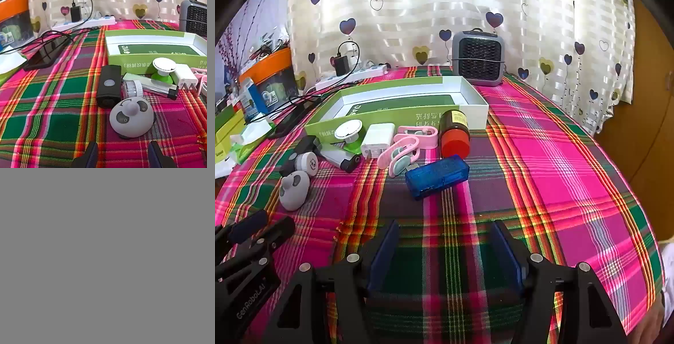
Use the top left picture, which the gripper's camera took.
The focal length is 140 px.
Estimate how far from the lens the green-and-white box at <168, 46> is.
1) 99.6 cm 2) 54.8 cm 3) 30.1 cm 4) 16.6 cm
3) 30.1 cm
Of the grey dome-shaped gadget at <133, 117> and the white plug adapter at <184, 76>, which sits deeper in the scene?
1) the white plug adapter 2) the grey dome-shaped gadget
1) the white plug adapter
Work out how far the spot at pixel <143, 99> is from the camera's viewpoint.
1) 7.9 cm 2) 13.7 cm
2) 13.7 cm
